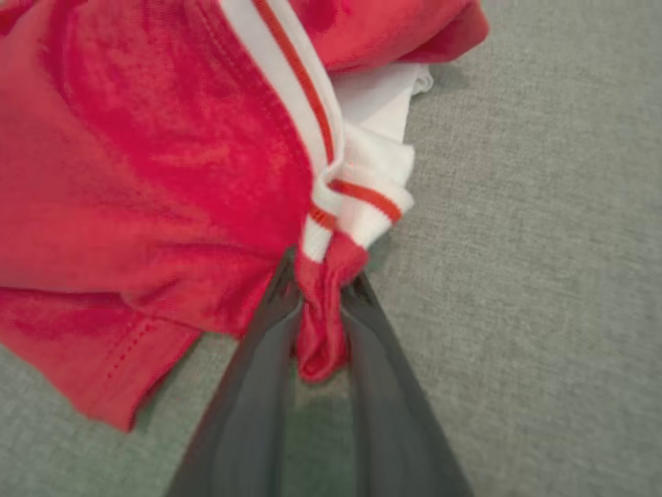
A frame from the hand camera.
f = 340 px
Operator: I want the one farther from the camera, the surface at (127, 277) or the surface at (412, 52).
Robot: Measured from the camera, the farther of the surface at (127, 277) and the surface at (412, 52) is the surface at (412, 52).
Operator: closer one? the surface at (403, 61) / the surface at (487, 463)
Robot: Looking at the surface at (403, 61) and the surface at (487, 463), what sits nearer the lens is the surface at (487, 463).
Operator: Distance of the surface at (638, 237) from the lens?
Robot: From where the picture was taken, the surface at (638, 237) is about 9.5 centimeters away.
Operator: Is the surface at (428, 67) nearer than 7.9 centimeters to the camera or not?
Robot: No.
